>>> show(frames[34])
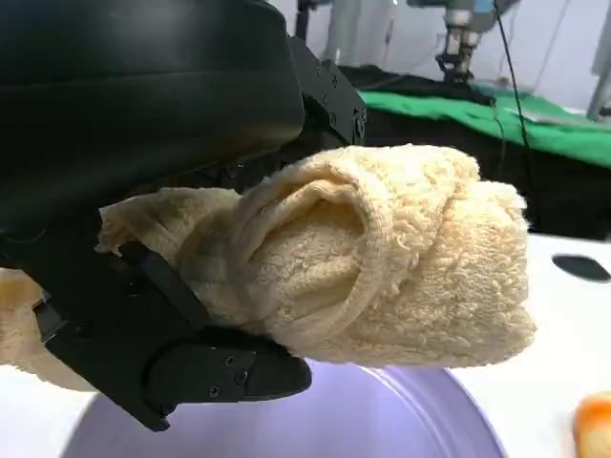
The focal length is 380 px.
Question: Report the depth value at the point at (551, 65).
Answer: 161.2 cm

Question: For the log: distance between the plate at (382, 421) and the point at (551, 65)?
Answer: 191.5 cm

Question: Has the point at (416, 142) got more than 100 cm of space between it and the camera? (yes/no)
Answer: No

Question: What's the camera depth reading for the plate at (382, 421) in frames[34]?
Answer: 20.7 cm

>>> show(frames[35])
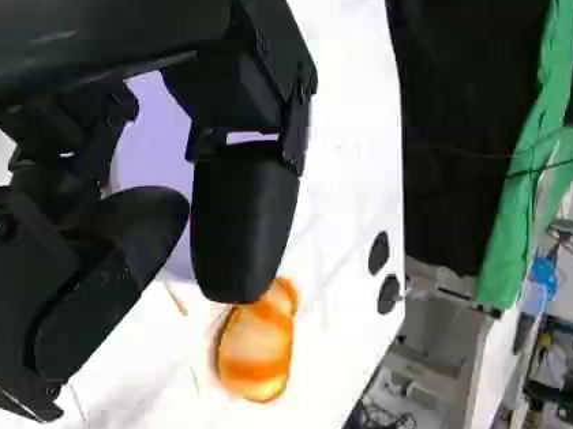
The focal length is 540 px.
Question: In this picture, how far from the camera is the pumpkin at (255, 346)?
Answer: 41.9 cm

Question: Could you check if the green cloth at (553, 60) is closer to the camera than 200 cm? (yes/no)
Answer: Yes

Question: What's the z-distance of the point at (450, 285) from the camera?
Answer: 109.3 cm

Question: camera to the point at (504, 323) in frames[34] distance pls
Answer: 8.4 cm

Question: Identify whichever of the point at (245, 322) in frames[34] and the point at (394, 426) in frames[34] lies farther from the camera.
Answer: The point at (394, 426) in frames[34]

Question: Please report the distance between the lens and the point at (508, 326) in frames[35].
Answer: 134.8 cm

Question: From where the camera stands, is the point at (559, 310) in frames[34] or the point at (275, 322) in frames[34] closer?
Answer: The point at (275, 322) in frames[34]

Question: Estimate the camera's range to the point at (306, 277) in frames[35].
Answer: 53.3 cm

